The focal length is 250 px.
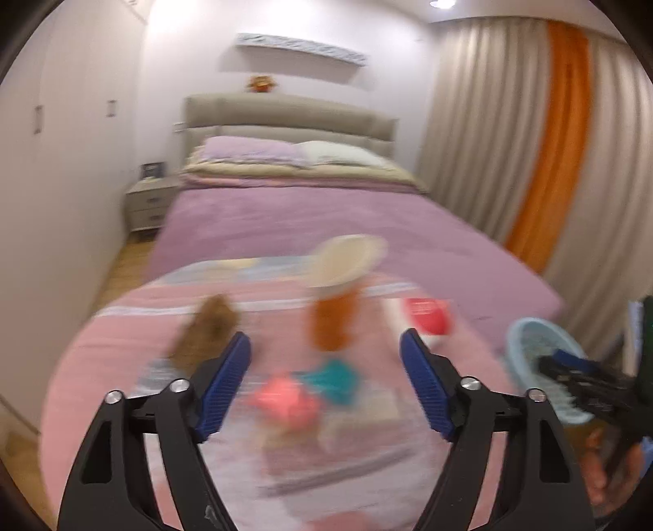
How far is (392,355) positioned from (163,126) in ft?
7.476

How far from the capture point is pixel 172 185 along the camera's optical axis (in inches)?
60.69

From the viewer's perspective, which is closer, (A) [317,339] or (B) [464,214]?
(A) [317,339]

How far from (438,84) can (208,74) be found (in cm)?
221.7

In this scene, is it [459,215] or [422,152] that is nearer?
[459,215]

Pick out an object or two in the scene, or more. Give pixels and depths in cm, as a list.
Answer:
- brown cardboard box (206,331): 20.2 cm
- teal packet (335,378): 20.4 cm
- small pink packet (286,398): 19.2 cm

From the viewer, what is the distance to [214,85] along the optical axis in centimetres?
147.8

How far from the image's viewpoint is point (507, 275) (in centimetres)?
93.1

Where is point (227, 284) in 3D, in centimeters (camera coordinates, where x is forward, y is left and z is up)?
(32.7, 13.8, -2.0)

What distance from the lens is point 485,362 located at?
0.895 ft

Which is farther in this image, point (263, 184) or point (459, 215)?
point (459, 215)

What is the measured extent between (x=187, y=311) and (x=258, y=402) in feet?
0.499

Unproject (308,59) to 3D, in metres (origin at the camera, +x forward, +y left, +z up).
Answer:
(1.600, 0.161, 1.821)

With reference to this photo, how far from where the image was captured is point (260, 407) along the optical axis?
0.193 meters

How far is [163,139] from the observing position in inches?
61.32

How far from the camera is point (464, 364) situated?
0.268m

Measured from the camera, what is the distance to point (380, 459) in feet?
0.566

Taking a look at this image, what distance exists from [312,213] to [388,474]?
3.494 ft
